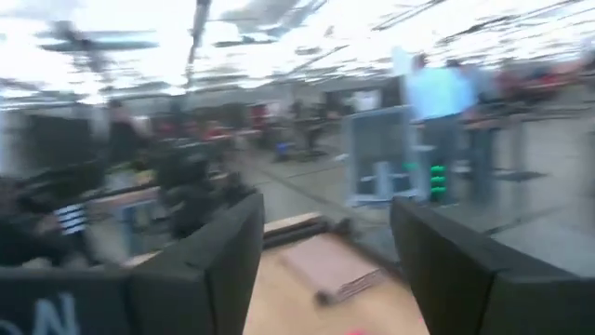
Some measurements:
Can you tell me whether the spot at pixel (183,45) or the spot at pixel (521,57) is closer to the camera?
Answer:
spot at pixel (521,57)
Compute the depth of the spot at pixel (427,79) in camera coordinates. (in feet) Round it. Just the number.
Answer:
10
Is the spot at pixel (371,60) at less than 27 ft from the camera? Answer yes or no.
Answer:
Yes
